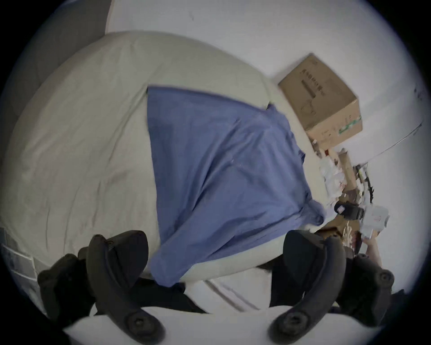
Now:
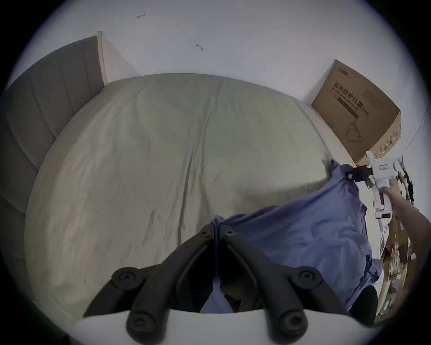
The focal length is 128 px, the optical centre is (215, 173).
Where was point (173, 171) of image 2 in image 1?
[152, 72]
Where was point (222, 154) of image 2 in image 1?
[183, 73]
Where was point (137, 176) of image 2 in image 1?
[130, 72]
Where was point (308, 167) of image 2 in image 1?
[245, 99]
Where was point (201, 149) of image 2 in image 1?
[171, 69]
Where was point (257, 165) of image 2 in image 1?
[204, 82]
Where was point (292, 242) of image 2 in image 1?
[216, 115]
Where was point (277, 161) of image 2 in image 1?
[219, 86]
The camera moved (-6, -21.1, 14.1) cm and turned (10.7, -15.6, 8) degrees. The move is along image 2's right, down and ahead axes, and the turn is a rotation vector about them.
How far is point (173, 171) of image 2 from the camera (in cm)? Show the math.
In image 1: (152, 72)
Lens distortion: too large to triangulate
Depth by eye ≈ 22.4 cm
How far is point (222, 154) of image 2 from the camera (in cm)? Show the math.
In image 1: (183, 73)
Lens distortion: too large to triangulate
Depth by eye ≈ 26.5 cm
